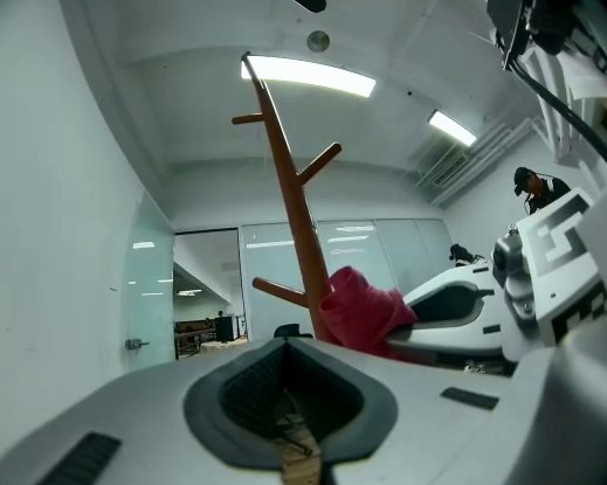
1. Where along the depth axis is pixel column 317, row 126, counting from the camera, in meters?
approx. 1.916 meters
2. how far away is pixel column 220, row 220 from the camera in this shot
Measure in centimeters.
approx. 191.7 centimeters
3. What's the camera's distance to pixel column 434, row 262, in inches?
approx. 95.2 inches
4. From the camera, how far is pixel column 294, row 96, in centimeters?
approx. 151.3 centimeters
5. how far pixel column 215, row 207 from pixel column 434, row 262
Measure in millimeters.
approx. 3188 millimeters
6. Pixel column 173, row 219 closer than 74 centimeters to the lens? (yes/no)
no
